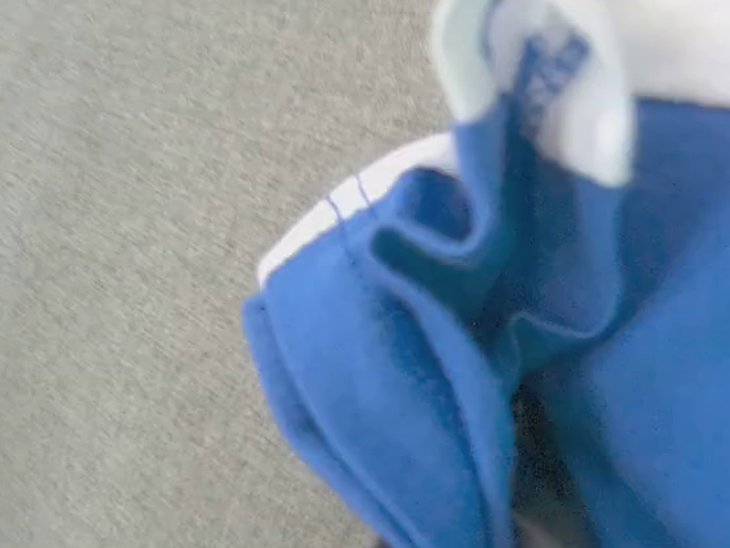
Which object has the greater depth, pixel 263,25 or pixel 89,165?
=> pixel 89,165
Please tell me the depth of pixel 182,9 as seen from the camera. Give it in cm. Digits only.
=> 21.0
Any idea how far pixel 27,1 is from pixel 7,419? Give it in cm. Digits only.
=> 15.7
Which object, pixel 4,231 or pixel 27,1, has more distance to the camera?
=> pixel 27,1
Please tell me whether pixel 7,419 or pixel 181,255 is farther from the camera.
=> pixel 7,419
